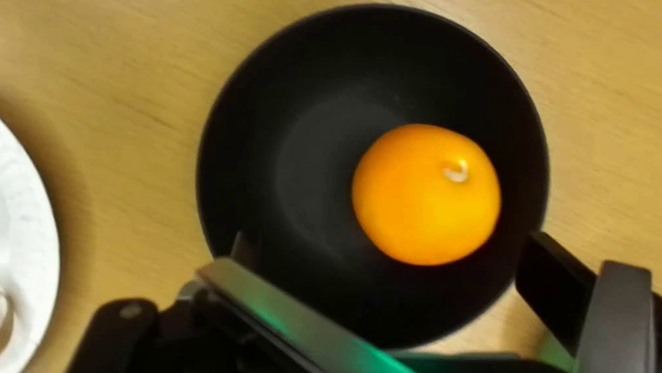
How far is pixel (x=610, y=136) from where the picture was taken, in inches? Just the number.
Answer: 12
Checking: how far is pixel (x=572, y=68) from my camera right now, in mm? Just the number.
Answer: 309
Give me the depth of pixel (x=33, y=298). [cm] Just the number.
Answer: 29
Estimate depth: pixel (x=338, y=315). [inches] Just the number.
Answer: 11
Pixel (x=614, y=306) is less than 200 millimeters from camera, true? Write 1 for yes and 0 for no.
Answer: 1
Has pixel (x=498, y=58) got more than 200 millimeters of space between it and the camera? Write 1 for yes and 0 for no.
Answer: 1
